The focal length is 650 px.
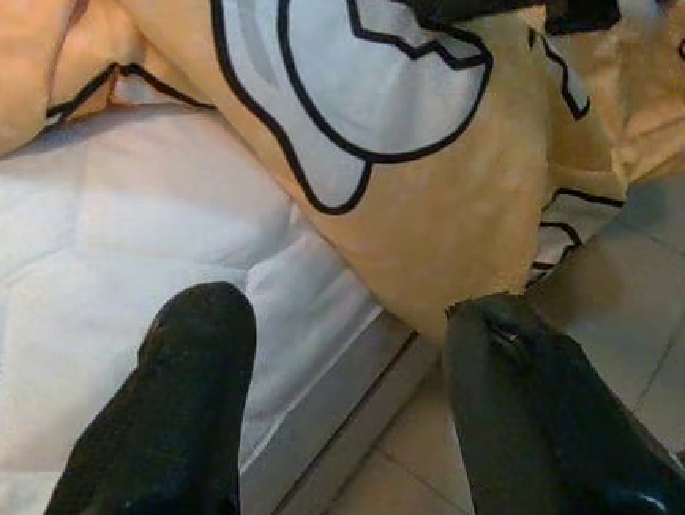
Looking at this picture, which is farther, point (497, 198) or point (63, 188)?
point (497, 198)

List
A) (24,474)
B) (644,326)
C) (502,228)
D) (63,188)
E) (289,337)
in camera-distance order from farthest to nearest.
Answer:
(644,326) > (502,228) > (289,337) > (63,188) > (24,474)

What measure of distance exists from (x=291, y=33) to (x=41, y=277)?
168 mm

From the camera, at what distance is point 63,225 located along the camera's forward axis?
0.31 metres

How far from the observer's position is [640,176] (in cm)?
81.0

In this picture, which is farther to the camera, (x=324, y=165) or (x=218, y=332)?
(x=324, y=165)

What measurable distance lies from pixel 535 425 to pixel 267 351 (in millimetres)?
296

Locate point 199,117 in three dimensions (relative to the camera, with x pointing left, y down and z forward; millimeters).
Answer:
(78, -75, 346)

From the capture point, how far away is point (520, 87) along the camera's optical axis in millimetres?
385

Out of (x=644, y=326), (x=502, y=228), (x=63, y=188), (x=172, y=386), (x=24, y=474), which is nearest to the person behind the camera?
(x=172, y=386)

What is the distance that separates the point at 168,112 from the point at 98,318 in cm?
11.8

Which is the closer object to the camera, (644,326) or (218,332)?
(218,332)

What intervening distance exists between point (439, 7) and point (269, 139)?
0.11 metres

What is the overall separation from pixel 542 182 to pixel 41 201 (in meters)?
0.29

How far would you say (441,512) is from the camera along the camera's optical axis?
843mm

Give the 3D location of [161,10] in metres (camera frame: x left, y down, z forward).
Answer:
(0.082, -0.112, 0.289)

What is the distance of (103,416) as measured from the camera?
0.234ft

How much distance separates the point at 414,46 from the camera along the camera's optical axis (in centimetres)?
34.6

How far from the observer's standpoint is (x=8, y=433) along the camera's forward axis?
0.27 meters

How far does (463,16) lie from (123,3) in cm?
16.3

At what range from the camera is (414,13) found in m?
0.34

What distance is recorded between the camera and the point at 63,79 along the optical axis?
30.9cm

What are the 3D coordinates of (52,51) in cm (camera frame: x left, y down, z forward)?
(14.1, -10.0, 30.5)
